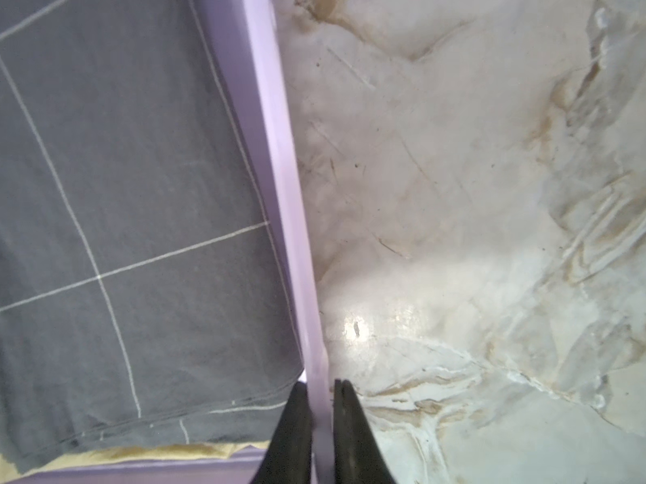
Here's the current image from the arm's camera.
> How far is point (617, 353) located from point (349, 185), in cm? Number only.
17.4
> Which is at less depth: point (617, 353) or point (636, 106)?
point (636, 106)
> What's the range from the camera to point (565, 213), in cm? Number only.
14.0
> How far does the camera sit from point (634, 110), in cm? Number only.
13.0
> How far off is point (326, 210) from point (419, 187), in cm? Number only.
5.1
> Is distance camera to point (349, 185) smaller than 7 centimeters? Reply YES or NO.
NO
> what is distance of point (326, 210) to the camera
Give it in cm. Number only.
15.0
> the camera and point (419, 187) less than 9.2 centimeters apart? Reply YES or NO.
NO
